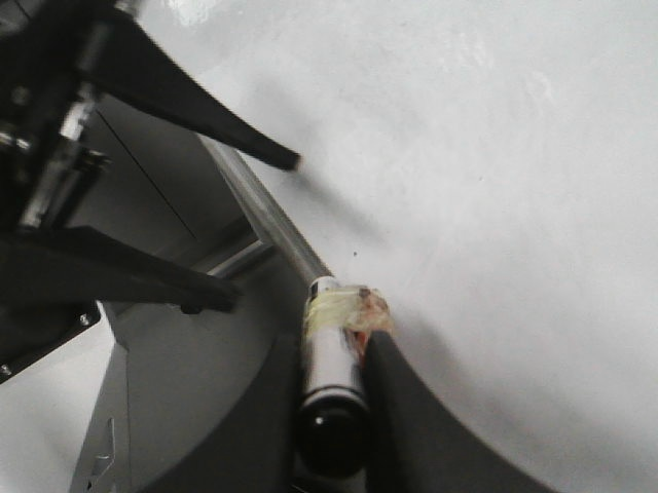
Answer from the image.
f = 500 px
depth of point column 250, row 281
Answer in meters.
Somewhere near 1.359 m.
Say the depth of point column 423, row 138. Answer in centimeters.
I'd estimate 23.4 cm.
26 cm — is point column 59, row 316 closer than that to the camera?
no
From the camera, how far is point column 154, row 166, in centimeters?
It's about 110.8 cm away.
